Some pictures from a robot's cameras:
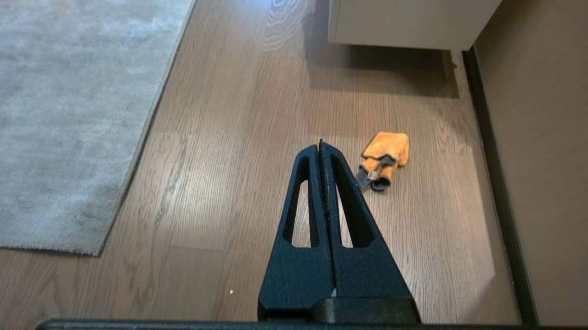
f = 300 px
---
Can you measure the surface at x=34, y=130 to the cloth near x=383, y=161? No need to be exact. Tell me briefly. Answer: About 93 cm apart.
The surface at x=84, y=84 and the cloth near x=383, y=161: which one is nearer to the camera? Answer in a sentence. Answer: The cloth near x=383, y=161 is closest.
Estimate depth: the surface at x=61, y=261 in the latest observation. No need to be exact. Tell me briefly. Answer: Around 65 cm.
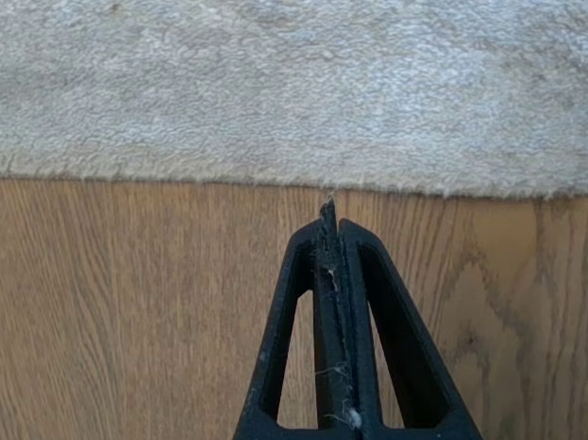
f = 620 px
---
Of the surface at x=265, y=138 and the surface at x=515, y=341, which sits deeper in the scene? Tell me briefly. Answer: the surface at x=515, y=341
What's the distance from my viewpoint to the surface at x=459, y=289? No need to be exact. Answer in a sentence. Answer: It's 46 cm away.
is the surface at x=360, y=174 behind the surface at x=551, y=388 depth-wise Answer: no
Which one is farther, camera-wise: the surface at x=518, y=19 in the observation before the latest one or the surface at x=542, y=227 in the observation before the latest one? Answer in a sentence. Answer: The surface at x=518, y=19 in the observation before the latest one is further.
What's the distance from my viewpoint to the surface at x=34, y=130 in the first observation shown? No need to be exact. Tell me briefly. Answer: Close to 79 cm.
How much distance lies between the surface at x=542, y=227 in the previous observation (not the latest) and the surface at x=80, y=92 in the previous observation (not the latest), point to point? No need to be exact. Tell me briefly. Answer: Somewhere around 120 cm.
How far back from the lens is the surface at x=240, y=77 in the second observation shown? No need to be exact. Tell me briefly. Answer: Roughly 40 cm.
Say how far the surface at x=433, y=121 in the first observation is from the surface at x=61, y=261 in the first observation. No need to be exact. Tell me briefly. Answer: About 99 cm.
